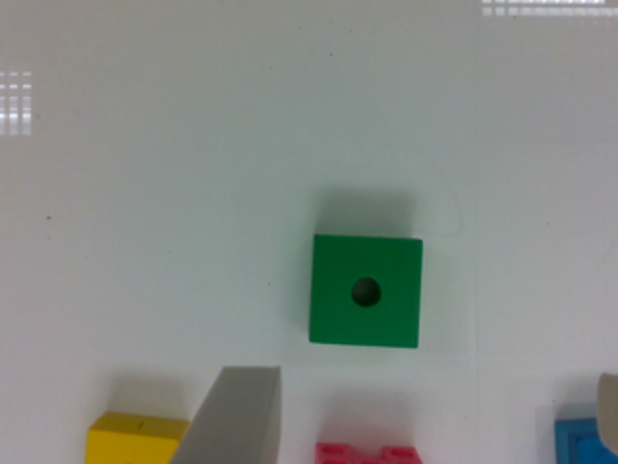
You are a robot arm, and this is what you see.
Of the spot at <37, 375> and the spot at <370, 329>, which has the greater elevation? the spot at <370, 329>
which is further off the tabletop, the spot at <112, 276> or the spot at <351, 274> the spot at <351, 274>
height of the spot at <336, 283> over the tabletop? 0.029 m
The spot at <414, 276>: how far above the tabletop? 0.029 m
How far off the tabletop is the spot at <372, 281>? 0.021 m
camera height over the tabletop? 0.353 m
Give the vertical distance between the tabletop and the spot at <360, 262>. 0.029 m
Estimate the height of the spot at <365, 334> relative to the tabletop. 0.029 m
